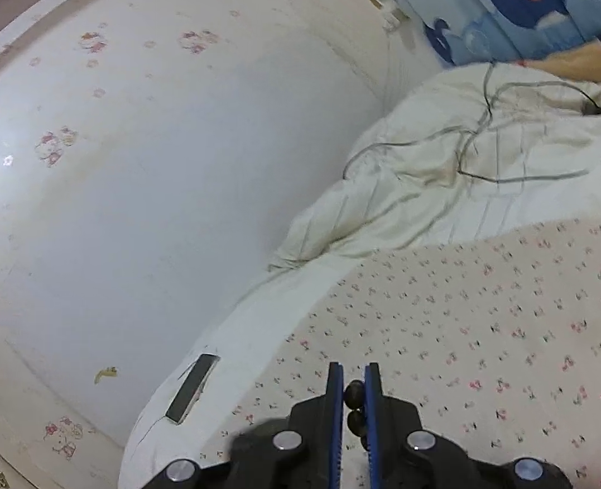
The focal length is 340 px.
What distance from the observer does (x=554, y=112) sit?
0.552 metres

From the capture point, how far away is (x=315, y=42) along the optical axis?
3.485 ft

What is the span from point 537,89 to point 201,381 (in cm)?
96.3

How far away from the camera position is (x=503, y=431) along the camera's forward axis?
0.246m

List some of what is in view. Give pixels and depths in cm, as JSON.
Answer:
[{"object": "phone", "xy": [192, 388], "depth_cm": 62.0}]

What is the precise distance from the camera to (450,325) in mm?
421

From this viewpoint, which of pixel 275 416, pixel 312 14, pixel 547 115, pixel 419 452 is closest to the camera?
pixel 419 452

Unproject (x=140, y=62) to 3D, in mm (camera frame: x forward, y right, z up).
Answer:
(854, -500, 557)

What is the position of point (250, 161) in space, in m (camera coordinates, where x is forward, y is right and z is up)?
(0.909, -0.139, 0.226)

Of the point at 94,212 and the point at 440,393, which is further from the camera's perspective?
the point at 94,212

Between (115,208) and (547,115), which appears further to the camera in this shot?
(115,208)

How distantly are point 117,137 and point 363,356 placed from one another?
81.3 cm

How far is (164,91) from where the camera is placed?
86.6 cm

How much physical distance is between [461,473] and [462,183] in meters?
0.719

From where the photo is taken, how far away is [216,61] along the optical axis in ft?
3.066

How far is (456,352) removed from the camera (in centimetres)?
37.4

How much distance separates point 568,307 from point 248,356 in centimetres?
51.5

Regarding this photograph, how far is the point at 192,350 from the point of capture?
743 millimetres
